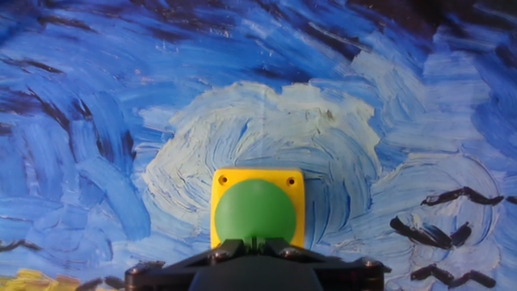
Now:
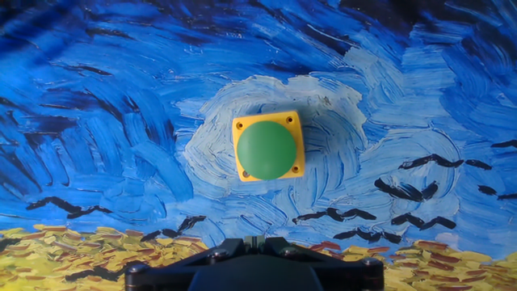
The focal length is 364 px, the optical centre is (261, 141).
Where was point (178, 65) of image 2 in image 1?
[146, 65]
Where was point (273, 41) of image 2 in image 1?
[266, 41]
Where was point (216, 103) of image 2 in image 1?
[190, 113]
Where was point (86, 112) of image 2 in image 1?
[26, 118]
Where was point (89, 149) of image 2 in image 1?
[22, 165]
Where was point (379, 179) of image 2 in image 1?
[396, 218]
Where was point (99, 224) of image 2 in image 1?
[22, 265]
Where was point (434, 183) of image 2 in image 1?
[466, 225]
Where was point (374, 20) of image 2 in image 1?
[389, 21]
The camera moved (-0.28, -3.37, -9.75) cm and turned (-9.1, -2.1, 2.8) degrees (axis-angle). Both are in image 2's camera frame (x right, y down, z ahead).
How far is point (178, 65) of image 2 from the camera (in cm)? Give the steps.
Match in image 1: (146, 65)
Lens distortion: small
Corrected for the turn = (146, 65) rotated by (9.1, 2.1, -2.8) degrees = (150, 9)
Disparity in y = 9 - 65 = -56 px
Pixels from centre = 9 - 141 = -132 px
Depth = (focal length × move down - pixels from centre × move ahead) / disparity = (364 × (-3.37) - (-132) × (-9.75)) / (-56) = (-1226.68 - 1287) / (-56) = -2513.68 / (-56) = 44.9 cm
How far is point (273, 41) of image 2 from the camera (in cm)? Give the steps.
Match in image 1: (266, 41)
Lens distortion: small
Corrected for the turn = (266, 41) rotated by (9.1, 2.1, -2.8) degrees = (273, -25)
Disparity in y = -25 - 41 = -66 px
Pixels from centre = -25 - 141 = -166 px
Depth = (focal length × move down - pixels from centre × move ahead) / disparity = (364 × (-3.37) - (-166) × (-9.75)) / (-66) = (-1226.68 - 1618.5) / (-66) = -2845.18 / (-66) = 43.1 cm
